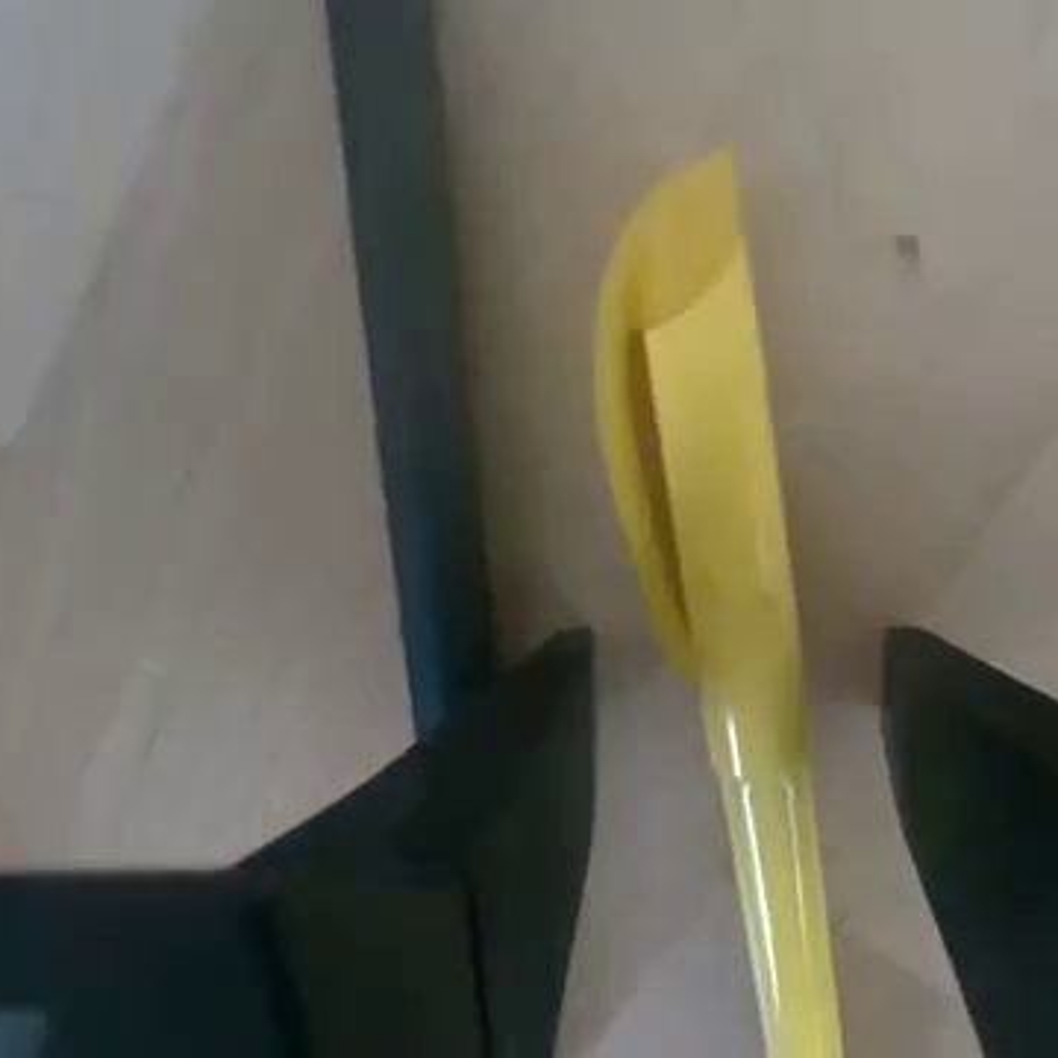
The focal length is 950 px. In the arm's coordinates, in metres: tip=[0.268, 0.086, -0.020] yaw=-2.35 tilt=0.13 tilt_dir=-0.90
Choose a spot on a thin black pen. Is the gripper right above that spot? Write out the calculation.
Thin black pen: pixel (407, 354)
Spot straight below the gripper: (727, 683)
Offset right in the picture ~ -0.034 m
Offset up in the picture ~ 0.038 m
Picture right, in the arm's axes = (cos(yaw), sin(yaw)) = (cos(-2.35), sin(-2.35)) = (-0.703, -0.711)
Picture up, in the arm's axes = (-sin(yaw), cos(yaw)) = (0.711, -0.703)
Move = offset right * picture right + offset up * picture up = -0.034 * (-0.703, -0.711) + 0.038 * (0.711, -0.703) = (0.051, -0.003) m
New position = tip + move = (0.268, 0.086) + (0.051, -0.003) = (0.319, 0.083) m
Length of the move = sqrt(0.051**2 + (-0.003)**2) = 0.051 m
Lined up (within 0.02 m)? 0.051 >= 0.02, so no
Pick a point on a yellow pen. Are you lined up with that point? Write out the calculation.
Yellow pen: pixel (712, 530)
Spot straight below the gripper: (727, 683)
Offset right in the picture ~ -0.003 m
Offset up in the picture ~ 0.021 m
Picture right, in the arm's axes = (cos(yaw), sin(yaw)) = (cos(-2.35), sin(-2.35)) = (-0.703, -0.711)
Picture up, in the arm's axes = (-sin(yaw), cos(yaw)) = (0.711, -0.703)
Move = offset right * picture right + offset up * picture up = -0.003 * (-0.703, -0.711) + 0.021 * (0.711, -0.703) = (0.017, -0.013) m
New position = tip + move = (0.268, 0.086) + (0.017, -0.013) = (0.285, 0.073) m
Length of the move = sqrt(0.017**2 + (-0.013)**2) = 0.021 m
Lined up (within 0.02 m)? 0.021 >= 0.02, so no
